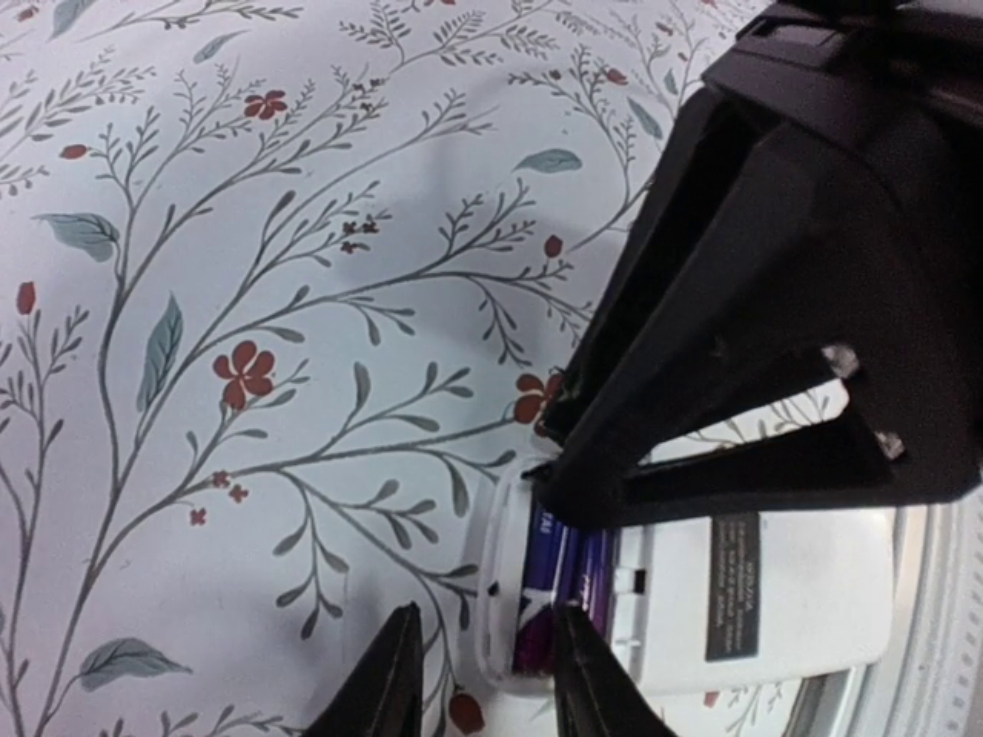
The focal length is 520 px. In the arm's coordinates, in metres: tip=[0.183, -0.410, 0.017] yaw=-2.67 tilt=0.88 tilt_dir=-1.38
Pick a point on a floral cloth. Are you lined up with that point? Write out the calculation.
Floral cloth: at (312, 238)
Where the gripper would land if it went straight down: (481, 624)
Error right in the picture ≈ -0.043 m
Error up in the picture ≈ 0.090 m
Picture right, in the arm's axes = (cos(yaw), sin(yaw)) = (cos(-2.67), sin(-2.67)) = (-0.891, -0.454)
Picture up, in the arm's axes = (-sin(yaw), cos(yaw)) = (0.454, -0.891)
Move = error right * picture right + error up * picture up = -0.043 * (-0.891, -0.454) + 0.090 * (0.454, -0.891) = (0.079, -0.061) m
Target = tip + move = (0.183, -0.410) + (0.079, -0.061) = (0.262, -0.471) m
Distance to move = sqrt(0.079^2 + (-0.061)^2) = 0.100 m
Lined up (within 0.02 m)? 0.100 >= 0.02, so no
